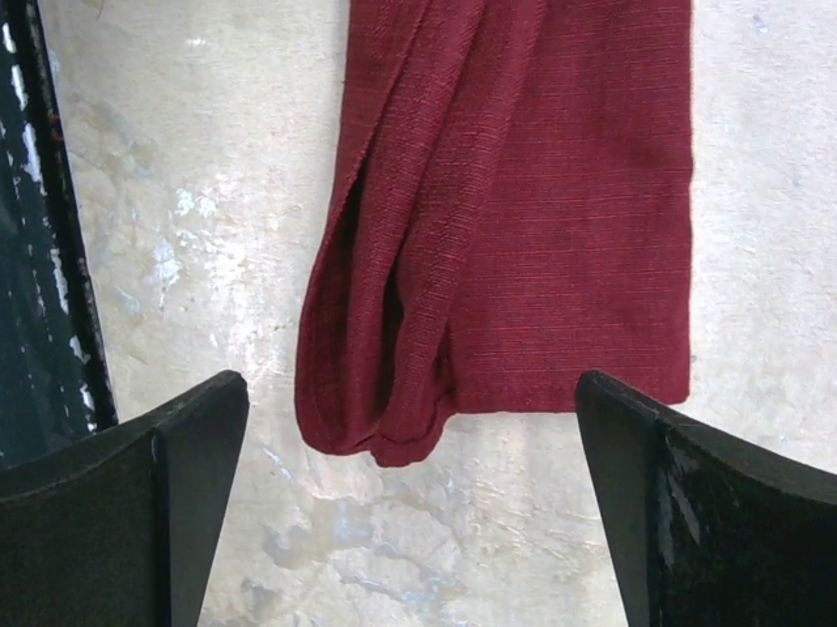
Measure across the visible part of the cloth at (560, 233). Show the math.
Real size ≈ 11.8 cm
Opposite edges: (326, 233), (689, 233)
Size in pixels = 689 − 326 = 363 px
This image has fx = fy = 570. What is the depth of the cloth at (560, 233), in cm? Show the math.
Depth = focal length × real size ÷ size in pixels = 570 × 11.8 ÷ 363 = 18.5 cm
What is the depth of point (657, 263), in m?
0.189
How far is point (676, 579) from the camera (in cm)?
9.4
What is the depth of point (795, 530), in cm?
6.4
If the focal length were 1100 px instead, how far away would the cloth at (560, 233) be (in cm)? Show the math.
Depth = focal length × real size ÷ size in pixels = 1100 × 11.8 ÷ 363 = 35.8 cm
